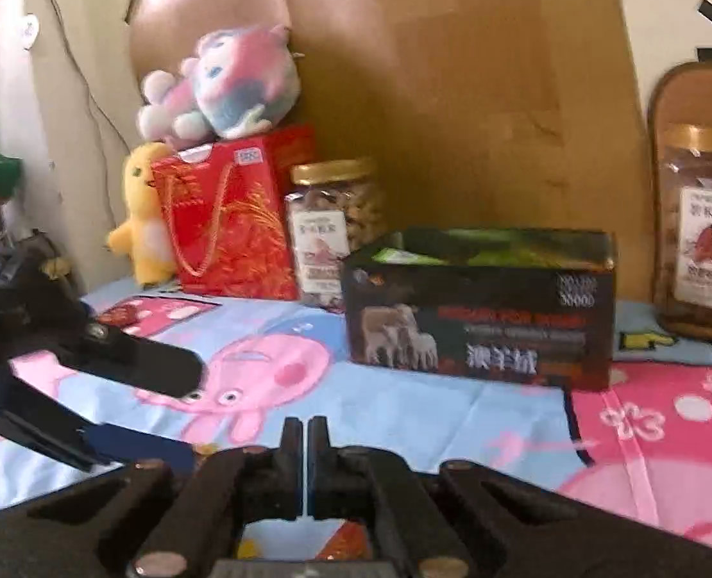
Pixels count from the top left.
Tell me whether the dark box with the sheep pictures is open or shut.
It is open at the top.
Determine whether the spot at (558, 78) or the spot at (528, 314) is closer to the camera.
spot at (528, 314)
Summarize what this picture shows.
A robot gripper's dark fingers are in the foreground, facing a cartoon-print cloth that holds a dark box with sheep pictures, a red gift bag, plush toys and clear jars with gold lids, with another dark gripper-like arm on the left.
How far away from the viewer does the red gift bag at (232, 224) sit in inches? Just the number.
21.1
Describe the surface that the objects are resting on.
They are on a light blue and pink fabric with cartoon characters printed on it.
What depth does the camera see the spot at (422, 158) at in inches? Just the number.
21.2
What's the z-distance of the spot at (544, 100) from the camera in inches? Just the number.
17.4
